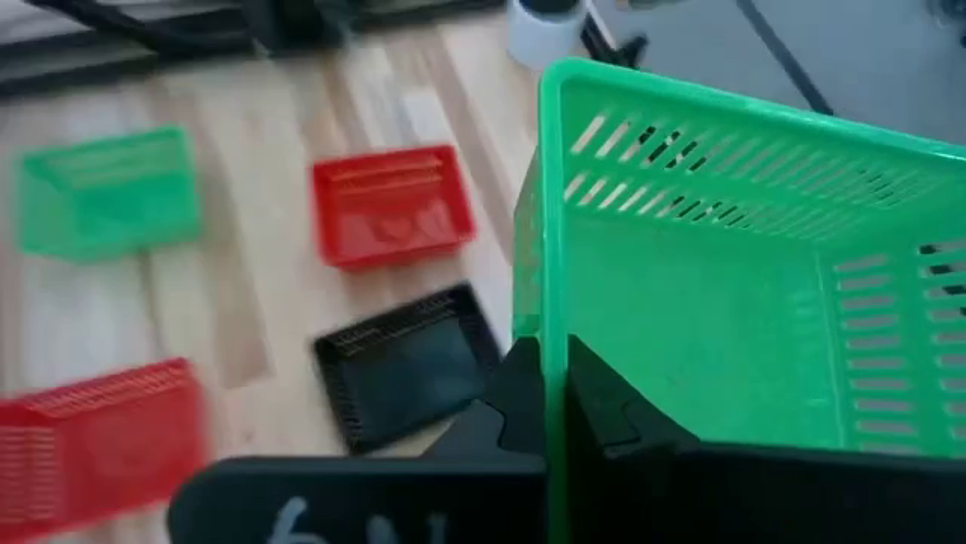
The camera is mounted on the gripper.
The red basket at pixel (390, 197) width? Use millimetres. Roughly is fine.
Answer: Approximately 161mm.
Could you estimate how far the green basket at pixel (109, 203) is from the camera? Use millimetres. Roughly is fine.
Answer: Approximately 532mm.
